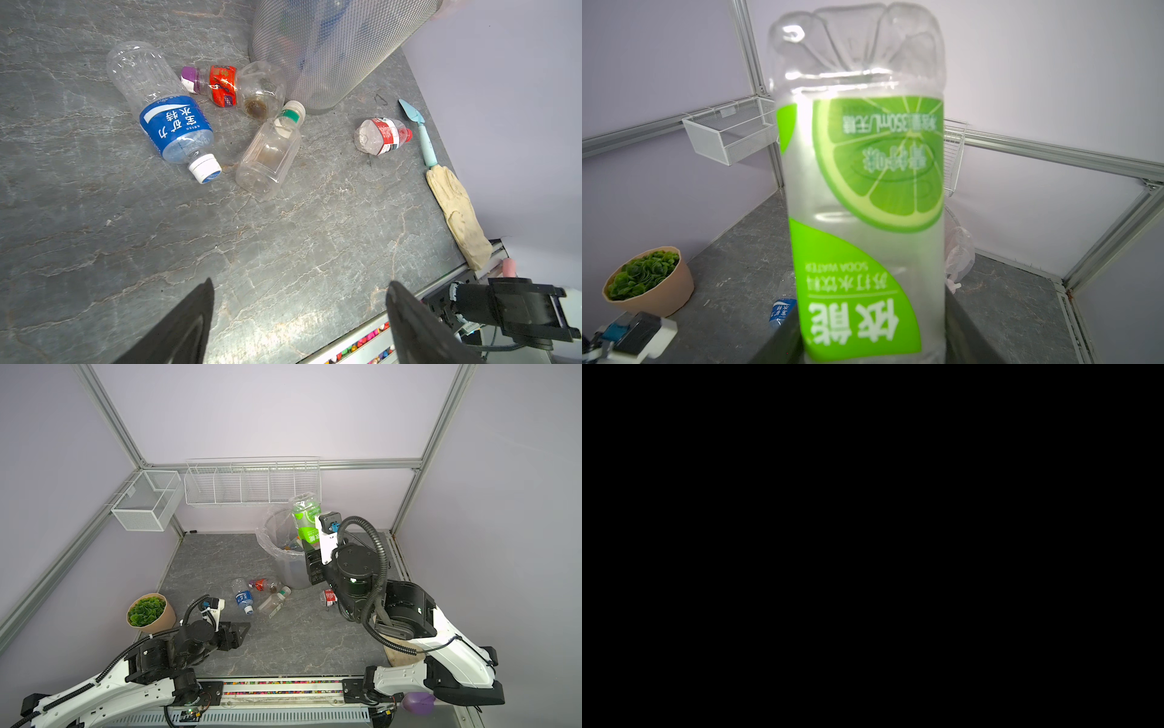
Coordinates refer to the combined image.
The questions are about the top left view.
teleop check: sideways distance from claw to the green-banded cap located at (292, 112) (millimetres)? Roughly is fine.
2 to the right

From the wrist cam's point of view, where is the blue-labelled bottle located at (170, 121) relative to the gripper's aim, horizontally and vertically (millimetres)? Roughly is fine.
131 to the left and 41 up

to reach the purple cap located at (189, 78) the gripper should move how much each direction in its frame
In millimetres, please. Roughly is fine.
141 to the left, 76 up and 249 forward

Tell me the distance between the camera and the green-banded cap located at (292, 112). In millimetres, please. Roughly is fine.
330

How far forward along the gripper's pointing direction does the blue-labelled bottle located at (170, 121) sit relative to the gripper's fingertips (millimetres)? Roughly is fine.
162

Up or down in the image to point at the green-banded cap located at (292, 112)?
up

